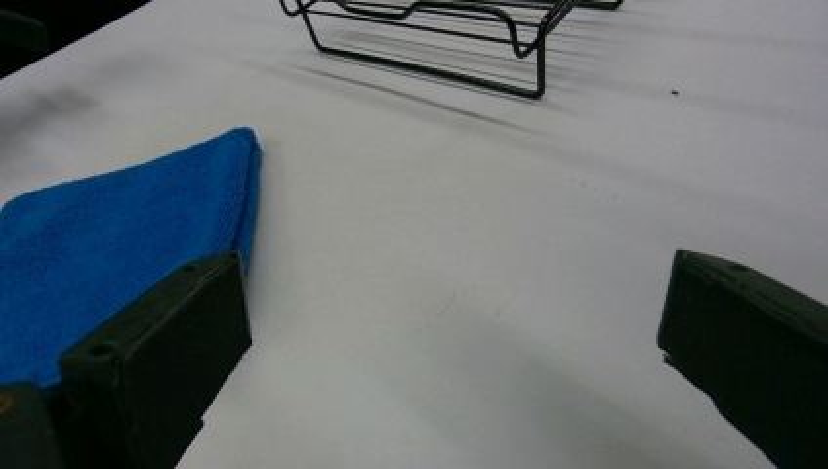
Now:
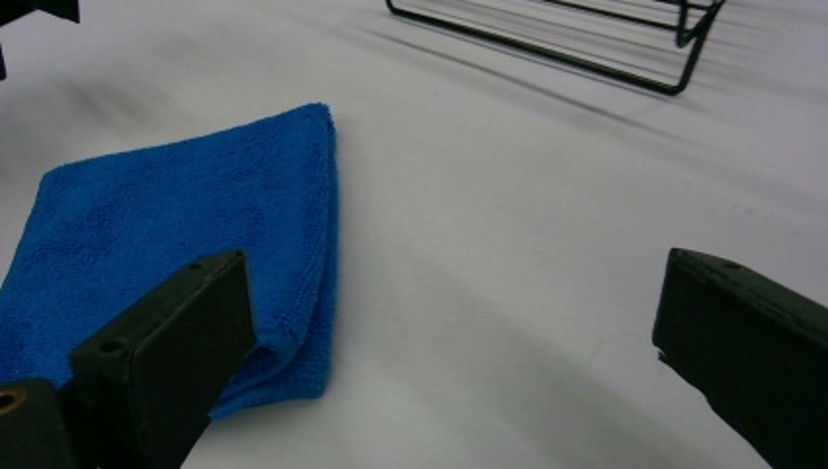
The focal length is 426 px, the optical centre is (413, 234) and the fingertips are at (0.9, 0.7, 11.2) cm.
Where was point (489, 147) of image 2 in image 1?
[386, 153]
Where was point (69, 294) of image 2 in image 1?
[19, 298]
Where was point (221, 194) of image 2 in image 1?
[157, 207]
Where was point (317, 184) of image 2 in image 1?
[232, 191]
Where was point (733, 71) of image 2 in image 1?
[586, 76]
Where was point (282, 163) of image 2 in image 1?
[208, 177]
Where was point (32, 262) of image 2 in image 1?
out of view
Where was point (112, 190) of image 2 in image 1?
[63, 211]
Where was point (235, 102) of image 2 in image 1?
[179, 133]
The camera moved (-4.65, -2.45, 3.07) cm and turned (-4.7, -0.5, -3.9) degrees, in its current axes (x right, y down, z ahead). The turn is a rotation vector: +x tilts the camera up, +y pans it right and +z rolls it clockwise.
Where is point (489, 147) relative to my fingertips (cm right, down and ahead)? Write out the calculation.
Same point in image 1: (386, 153)
Lens distortion: small
Without the rotation = (386, 153) rotated by (4.7, 0.5, 3.9) degrees = (396, 115)
Disparity in x = 396 − 489 = -93 px
Pixels from centre = 396 − 413 = -17 px
Depth = (focal length × move right − pixels from centre × move ahead) ÷ disparity = (426 × (-4.65) − (-17) × 3.07) ÷ (-93) = (-1980.9 − (-52.19)) ÷ (-93) = -1928.71 ÷ (-93) = 20.7 cm
Right of the camera = (x − centre x) × depth ÷ focal length = (489 − 413) × 20.7 ÷ 426 = 3.7 cm
Down from the camera = (y − centre y) × depth ÷ focal length = (147 − 234) × 20.7 ÷ 426 = -4.2 cm
Offset = (right, down, depth) − fingertips = (3.7, -4.2, 20.7) − (0.9, 0.7, 11.2) = (2.8, -4.9, 9.5) cm
If I closed now, would that point be between the fingertips? no
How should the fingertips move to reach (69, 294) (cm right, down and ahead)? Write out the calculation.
Same point in image 1: (19, 298)
Lens distortion: small
Without the rotation = (19, 298) rotated by (4.7, 0.5, 3.9) degrees = (26, 236)
Disparity in y = 236 − 294 = -58 px
Pixels from centre = 236 − 234 = 2 px
Depth = (focal length × move down − pixels from centre × move ahead) ÷ disparity = (426 × (-2.45) − 2 × 3.07) ÷ (-58) = (-1043.7 − 6.14) ÷ (-58) = -1049.84 ÷ (-58) = 18.1 cm
Right of the camera ≈ -14.8 cm
Down from the camera ≈ 2.6 cm
Offset = (right, down, depth) − fingertips = (-14.8, 2.6, 18.1) − (0.9, 0.7, 11.2) = (-15.7, 1.9, 6.9) cm
If I closed now, would that point be between the fingertips? no
